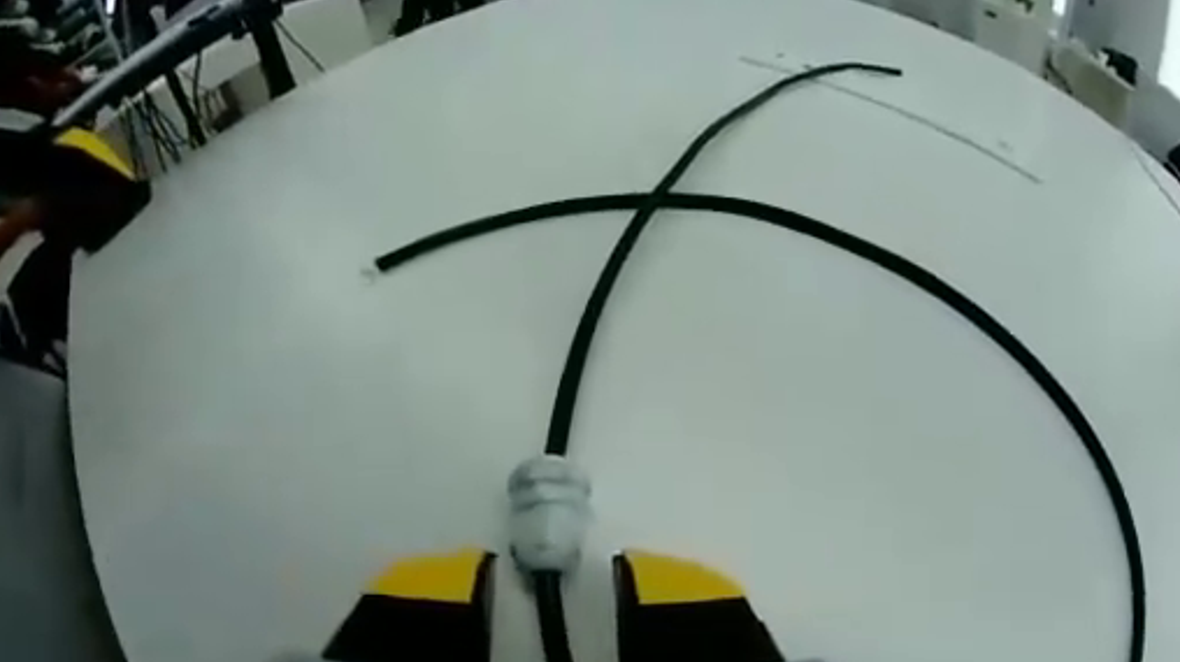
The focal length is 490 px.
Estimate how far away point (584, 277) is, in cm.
20.2
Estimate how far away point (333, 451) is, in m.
0.158
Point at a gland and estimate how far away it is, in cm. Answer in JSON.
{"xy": [547, 502], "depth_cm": 12.7}
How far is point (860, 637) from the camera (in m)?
0.099
